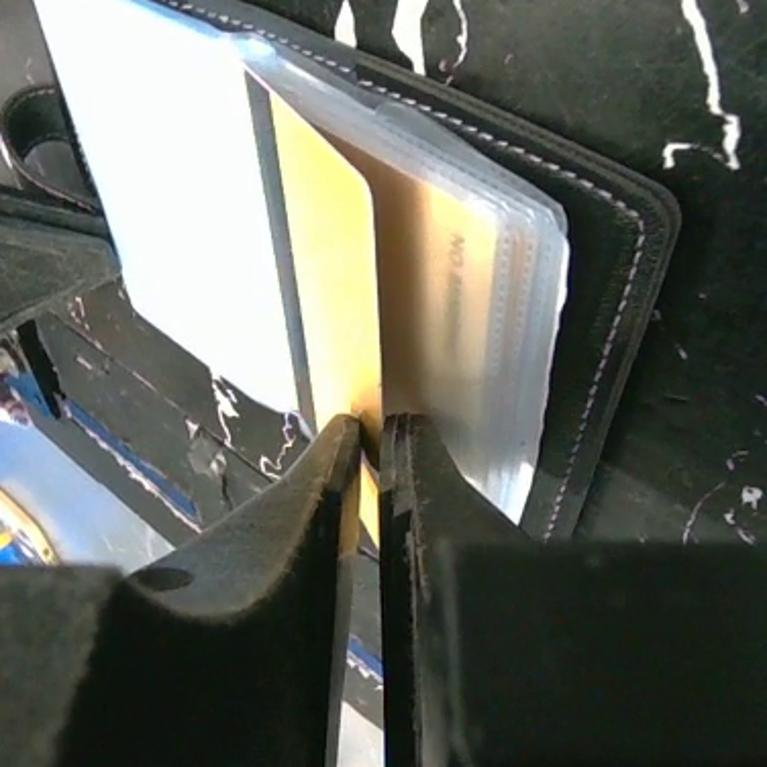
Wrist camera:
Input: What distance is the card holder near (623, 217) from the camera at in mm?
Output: 111 mm
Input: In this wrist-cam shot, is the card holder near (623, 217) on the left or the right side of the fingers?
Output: Right
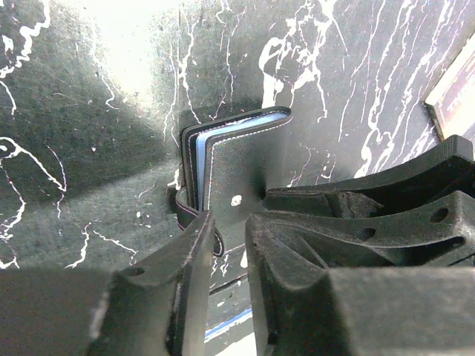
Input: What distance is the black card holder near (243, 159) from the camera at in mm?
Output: 177 mm
